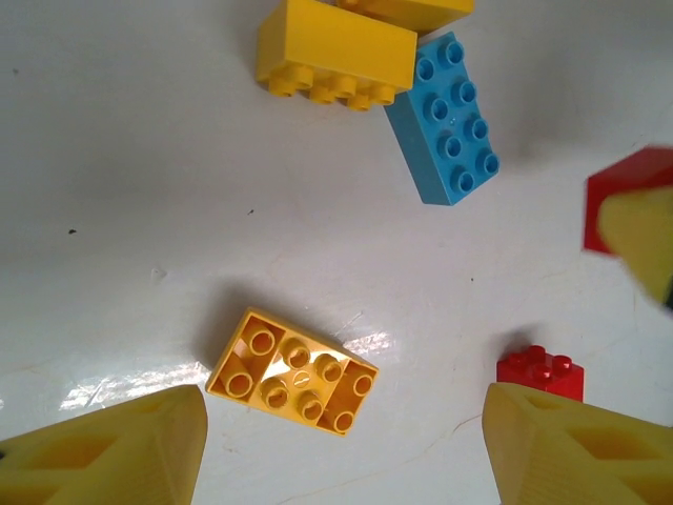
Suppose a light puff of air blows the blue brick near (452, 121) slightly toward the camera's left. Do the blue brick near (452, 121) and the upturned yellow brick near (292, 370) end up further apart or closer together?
closer together
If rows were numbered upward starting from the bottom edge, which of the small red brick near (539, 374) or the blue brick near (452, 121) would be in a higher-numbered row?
the blue brick
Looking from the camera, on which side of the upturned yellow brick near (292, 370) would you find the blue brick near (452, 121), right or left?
right
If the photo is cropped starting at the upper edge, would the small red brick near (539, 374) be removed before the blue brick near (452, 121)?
no
